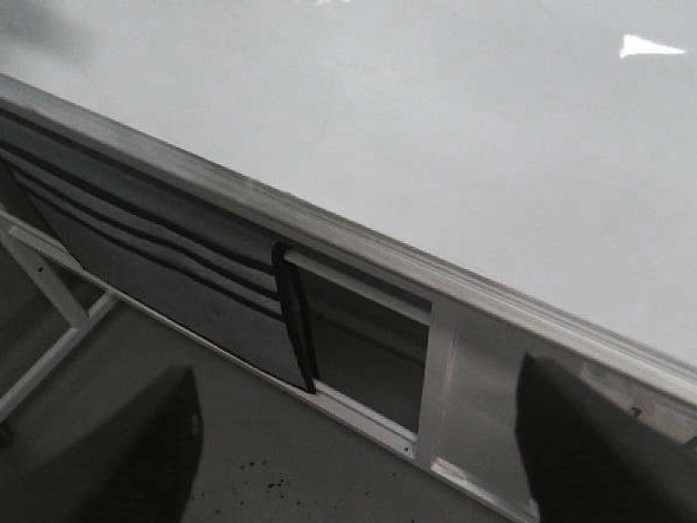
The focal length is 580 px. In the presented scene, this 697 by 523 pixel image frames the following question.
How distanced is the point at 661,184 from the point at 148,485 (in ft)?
0.829

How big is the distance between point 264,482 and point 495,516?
42.2 centimetres

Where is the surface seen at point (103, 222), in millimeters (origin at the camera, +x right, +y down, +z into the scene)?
(-261, -42, 623)

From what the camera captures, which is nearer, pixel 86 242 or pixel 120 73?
pixel 120 73

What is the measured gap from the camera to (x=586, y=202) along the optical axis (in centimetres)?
27.9

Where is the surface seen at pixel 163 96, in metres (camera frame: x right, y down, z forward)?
(-0.123, -0.109, 0.384)

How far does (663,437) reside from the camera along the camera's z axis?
3.28 inches

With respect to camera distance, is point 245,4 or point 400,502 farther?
point 400,502

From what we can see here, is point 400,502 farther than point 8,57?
Yes

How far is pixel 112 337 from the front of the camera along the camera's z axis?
1282mm

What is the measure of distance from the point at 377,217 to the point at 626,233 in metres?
0.132

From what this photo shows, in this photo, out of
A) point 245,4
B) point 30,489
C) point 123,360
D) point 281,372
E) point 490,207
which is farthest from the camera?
point 123,360

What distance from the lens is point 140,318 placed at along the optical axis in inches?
51.35

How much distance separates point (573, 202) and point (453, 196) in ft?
0.201

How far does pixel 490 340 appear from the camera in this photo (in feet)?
1.353

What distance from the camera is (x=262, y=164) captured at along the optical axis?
0.364m

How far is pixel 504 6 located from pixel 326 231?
15.8 centimetres

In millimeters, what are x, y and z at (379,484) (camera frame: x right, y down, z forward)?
(57, 410, 1083)

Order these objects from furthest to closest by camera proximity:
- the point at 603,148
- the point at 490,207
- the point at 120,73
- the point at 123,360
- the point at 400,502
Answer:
the point at 123,360 → the point at 400,502 → the point at 120,73 → the point at 490,207 → the point at 603,148

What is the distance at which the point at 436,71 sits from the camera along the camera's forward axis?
0.968ft

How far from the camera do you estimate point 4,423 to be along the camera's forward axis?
45.56 inches

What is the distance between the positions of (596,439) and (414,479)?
1.071 meters

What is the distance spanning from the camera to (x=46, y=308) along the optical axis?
1227mm
